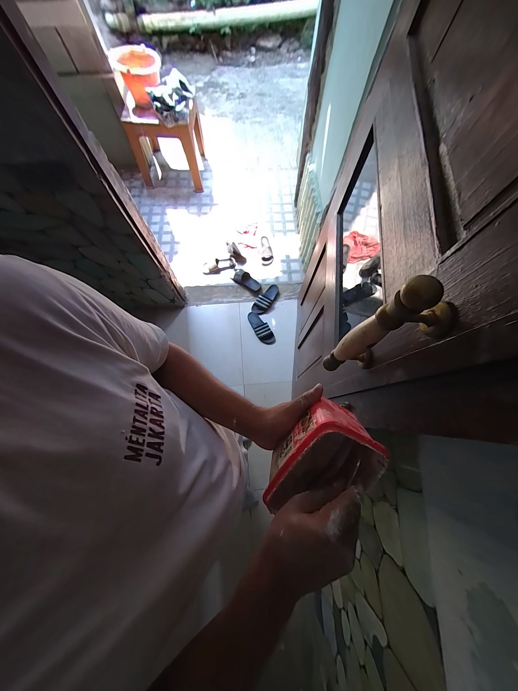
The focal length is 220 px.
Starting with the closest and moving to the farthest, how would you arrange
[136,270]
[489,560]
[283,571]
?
[283,571], [489,560], [136,270]

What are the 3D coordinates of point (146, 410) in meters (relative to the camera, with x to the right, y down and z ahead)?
(-0.111, 0.064, 0.216)

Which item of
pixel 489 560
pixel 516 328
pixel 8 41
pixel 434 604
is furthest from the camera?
pixel 8 41

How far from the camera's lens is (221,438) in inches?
14.82

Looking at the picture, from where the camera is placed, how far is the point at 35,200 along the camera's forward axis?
2.492 ft

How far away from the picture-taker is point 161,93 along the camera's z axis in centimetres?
132.4

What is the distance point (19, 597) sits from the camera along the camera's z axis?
4.62 inches

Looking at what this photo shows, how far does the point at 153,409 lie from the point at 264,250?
1630 mm

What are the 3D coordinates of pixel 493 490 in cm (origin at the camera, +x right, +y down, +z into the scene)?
(31.4, 19.4, 29.5)

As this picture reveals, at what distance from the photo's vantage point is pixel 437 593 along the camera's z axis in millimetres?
369

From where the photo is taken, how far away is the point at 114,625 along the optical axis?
0.514 feet

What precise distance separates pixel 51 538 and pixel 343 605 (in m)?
0.97

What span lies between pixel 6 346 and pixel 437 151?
1.733 ft

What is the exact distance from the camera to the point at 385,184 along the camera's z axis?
44.0 cm

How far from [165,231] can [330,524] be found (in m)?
2.05

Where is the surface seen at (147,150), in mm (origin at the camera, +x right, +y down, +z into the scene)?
(-881, -1541, 1743)

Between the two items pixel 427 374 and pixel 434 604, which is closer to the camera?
pixel 427 374

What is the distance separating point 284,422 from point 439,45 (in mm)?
626

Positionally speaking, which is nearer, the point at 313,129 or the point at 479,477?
the point at 479,477

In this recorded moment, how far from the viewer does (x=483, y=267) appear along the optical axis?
217 mm

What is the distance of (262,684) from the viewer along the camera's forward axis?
0.96m

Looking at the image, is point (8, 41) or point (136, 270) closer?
point (8, 41)

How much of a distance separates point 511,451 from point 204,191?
2260 millimetres
